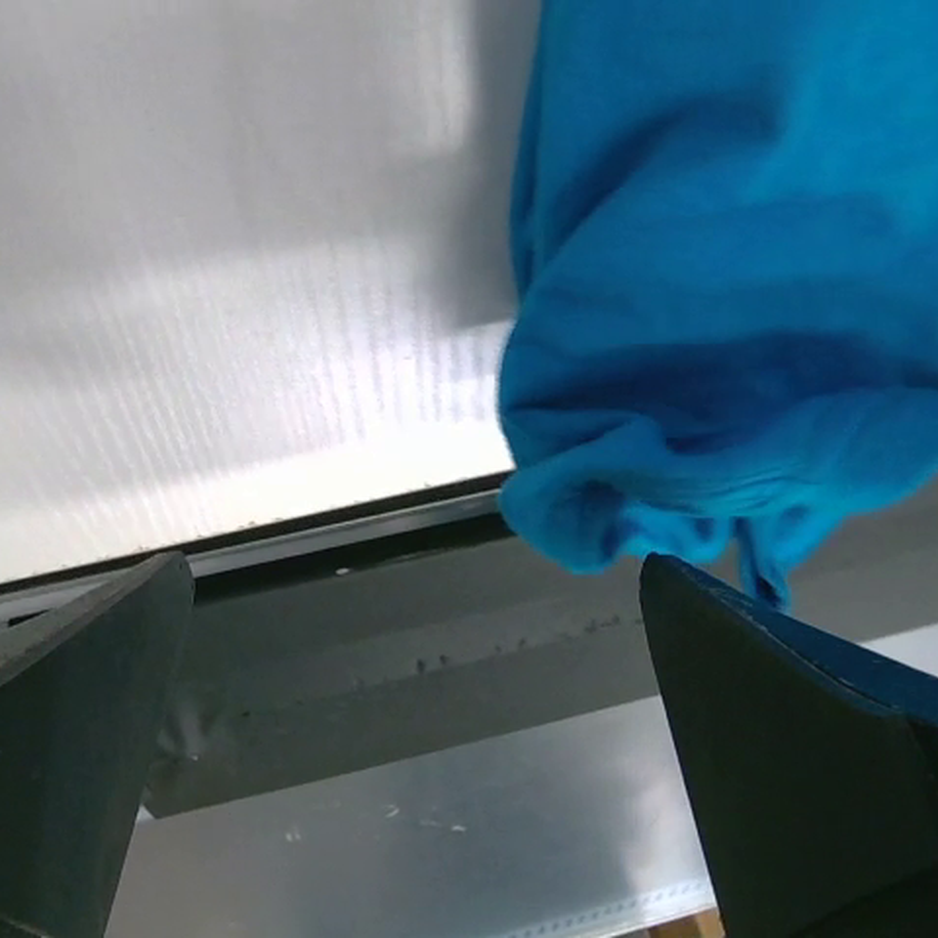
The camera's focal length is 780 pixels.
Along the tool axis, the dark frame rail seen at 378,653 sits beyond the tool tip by 0.043 m.
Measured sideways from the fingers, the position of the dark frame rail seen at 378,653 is 0.008 m left.
